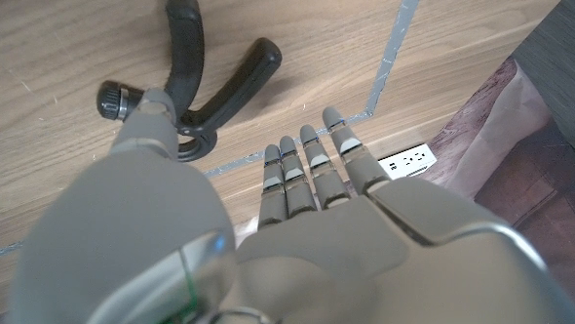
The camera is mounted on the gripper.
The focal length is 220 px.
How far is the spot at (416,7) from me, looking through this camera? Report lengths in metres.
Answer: 0.19 m
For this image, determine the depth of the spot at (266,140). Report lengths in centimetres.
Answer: 29 cm
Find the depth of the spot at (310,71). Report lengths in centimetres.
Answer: 22 cm
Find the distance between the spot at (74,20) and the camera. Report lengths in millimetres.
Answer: 125 mm
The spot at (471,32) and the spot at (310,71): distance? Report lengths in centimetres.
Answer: 19 cm
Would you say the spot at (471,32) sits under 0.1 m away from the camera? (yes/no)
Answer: No
